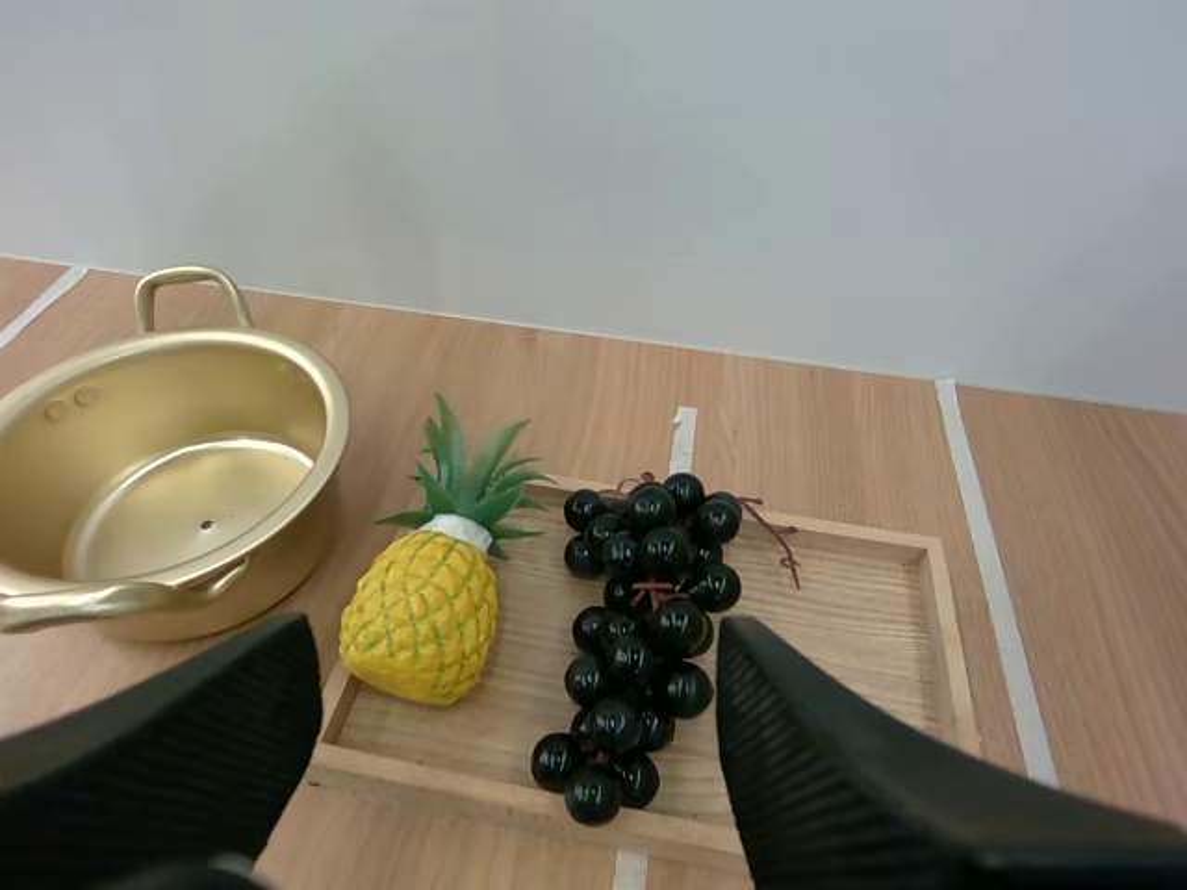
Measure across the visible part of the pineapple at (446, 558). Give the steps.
True size ≈ 12.6 cm
Edge pixels: (391, 693), (499, 432)
Size in pixels = √((499 - 391)² + (693 - 432)²) = 282 px
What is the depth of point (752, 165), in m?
0.386
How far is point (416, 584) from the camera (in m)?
0.275
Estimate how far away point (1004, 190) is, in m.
0.372
